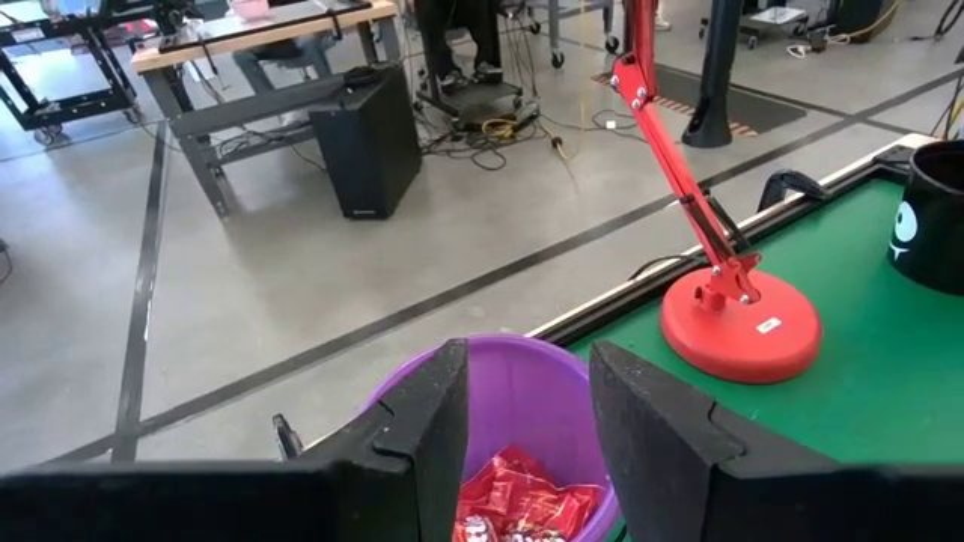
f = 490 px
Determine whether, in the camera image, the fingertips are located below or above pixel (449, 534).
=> Above.
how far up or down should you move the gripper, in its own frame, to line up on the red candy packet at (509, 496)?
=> Down: 0.203 m.
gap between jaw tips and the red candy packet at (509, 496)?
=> 0.263 m.
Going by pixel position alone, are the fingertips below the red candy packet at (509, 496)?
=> No.
